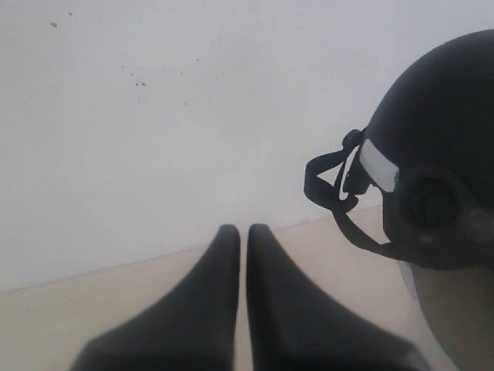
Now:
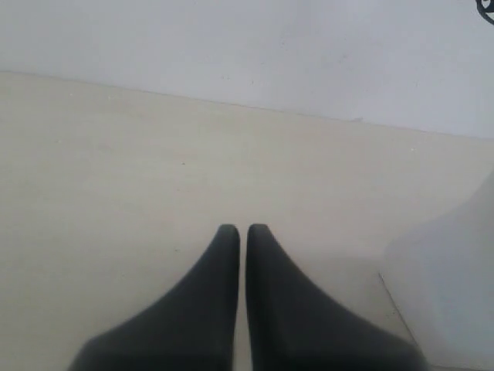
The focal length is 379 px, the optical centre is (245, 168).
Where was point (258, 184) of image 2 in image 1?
hidden
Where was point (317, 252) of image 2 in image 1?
out of view
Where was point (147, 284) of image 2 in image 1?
out of view
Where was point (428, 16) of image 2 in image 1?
[323, 129]
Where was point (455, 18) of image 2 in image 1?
[345, 123]
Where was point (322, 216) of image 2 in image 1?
hidden
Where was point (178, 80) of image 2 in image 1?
[128, 250]
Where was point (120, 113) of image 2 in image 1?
[79, 310]
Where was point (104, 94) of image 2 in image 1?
[61, 292]
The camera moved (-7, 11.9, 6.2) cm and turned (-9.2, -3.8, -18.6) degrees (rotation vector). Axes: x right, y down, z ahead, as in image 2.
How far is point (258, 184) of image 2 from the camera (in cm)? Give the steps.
Match in image 1: hidden, so can't triangulate
Estimated depth: about 48.8 cm
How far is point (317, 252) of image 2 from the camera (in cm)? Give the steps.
Match in image 1: out of view, so can't triangulate
Estimated depth: about 40.3 cm
